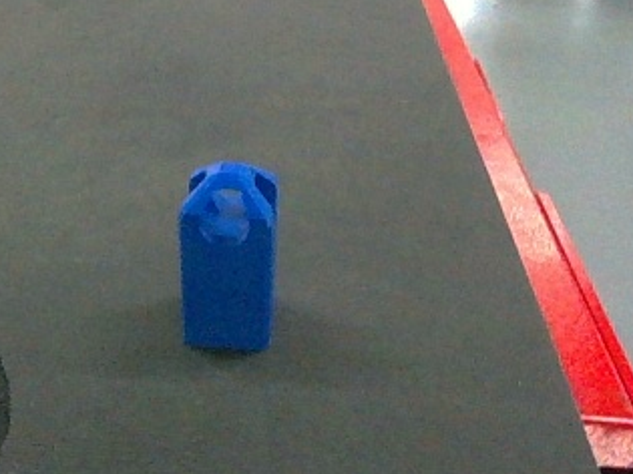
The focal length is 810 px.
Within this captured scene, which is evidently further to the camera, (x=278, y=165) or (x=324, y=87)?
(x=324, y=87)

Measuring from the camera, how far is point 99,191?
0.559 m

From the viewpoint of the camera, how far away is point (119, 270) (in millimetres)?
479

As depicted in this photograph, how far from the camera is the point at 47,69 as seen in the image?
0.748 m

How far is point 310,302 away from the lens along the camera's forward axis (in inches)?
18.33

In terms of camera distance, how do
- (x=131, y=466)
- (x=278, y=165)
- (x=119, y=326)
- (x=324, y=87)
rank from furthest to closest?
(x=324, y=87) > (x=278, y=165) > (x=119, y=326) > (x=131, y=466)

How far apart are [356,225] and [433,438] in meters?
0.185

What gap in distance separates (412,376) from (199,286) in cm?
11.7

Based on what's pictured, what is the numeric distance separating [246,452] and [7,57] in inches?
21.84

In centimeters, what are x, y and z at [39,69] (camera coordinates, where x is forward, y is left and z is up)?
(74.7, 26.7, 16.1)

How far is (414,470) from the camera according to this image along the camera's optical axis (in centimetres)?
37.0

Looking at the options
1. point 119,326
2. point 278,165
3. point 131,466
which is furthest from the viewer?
point 278,165

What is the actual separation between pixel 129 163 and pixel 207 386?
24.9 cm

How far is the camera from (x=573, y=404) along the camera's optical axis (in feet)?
1.350

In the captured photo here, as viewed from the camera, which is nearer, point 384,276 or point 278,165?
point 384,276

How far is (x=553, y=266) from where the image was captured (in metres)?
0.518

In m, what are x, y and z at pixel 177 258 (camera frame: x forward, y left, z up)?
(0.495, 0.086, -0.013)

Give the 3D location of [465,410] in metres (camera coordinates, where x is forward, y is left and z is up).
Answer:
(0.403, -0.071, -0.083)

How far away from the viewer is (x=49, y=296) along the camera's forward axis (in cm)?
45.4

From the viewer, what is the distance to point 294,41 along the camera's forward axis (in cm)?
84.7

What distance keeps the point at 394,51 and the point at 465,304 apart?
1.421 feet

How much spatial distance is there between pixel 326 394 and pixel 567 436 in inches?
4.49

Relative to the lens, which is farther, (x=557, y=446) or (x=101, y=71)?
(x=101, y=71)
